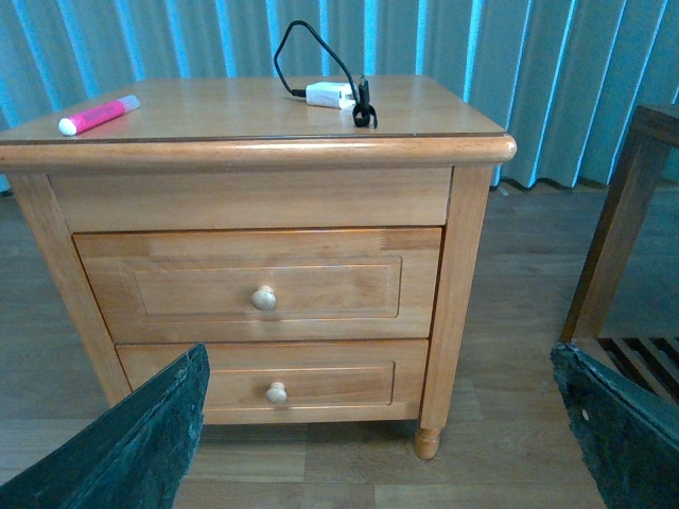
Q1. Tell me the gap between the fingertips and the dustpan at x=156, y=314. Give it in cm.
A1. Not in the image.

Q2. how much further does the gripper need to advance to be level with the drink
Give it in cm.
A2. No drink in this image.

Q3. Is the drawer at x=192, y=287 at a distance of less than 20 centimeters from the tips of the gripper fingers?
A3. No.

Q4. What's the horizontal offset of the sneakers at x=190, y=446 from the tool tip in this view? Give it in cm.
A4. Can't see any sneakers.

Q5. Locate the marker and estimate the distance from the camera (cm).
A5. x=99, y=116, 42.2 centimeters

